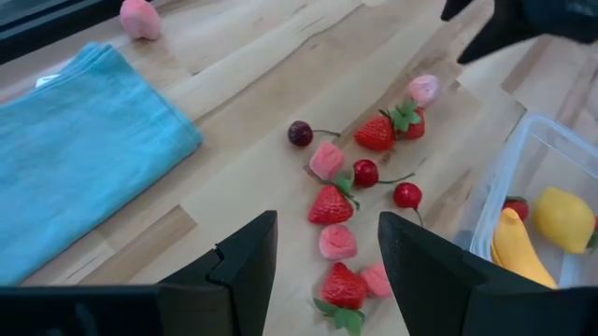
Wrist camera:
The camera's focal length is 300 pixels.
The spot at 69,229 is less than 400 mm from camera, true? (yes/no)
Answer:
yes
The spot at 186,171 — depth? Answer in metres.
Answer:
0.248 m
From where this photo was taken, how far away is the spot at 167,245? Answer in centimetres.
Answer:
22.4 cm
